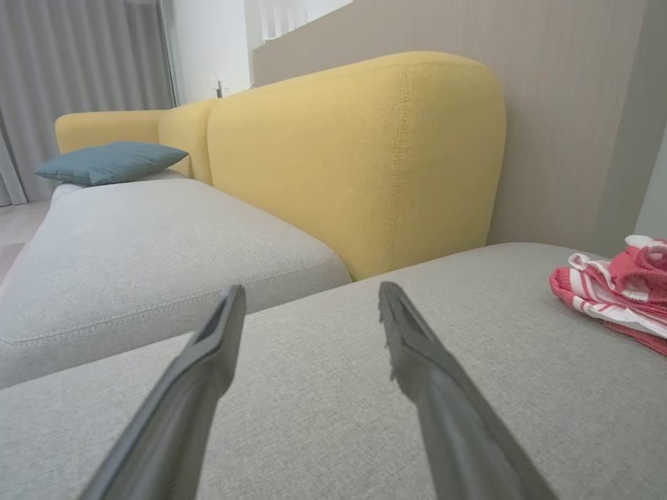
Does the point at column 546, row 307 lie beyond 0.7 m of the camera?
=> No
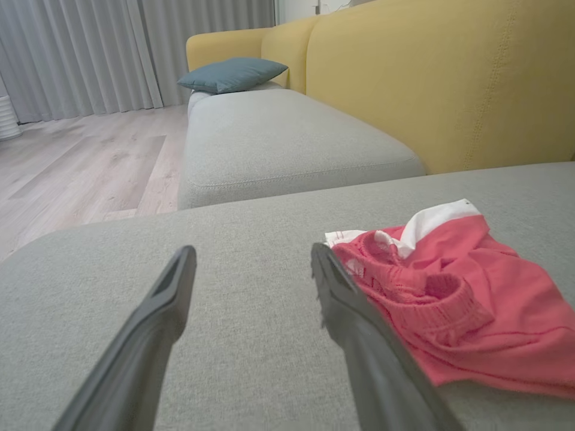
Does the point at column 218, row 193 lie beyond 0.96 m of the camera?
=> No
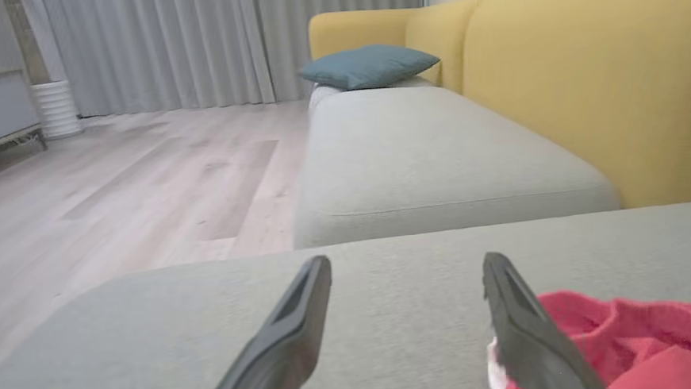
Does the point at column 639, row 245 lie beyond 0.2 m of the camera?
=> Yes
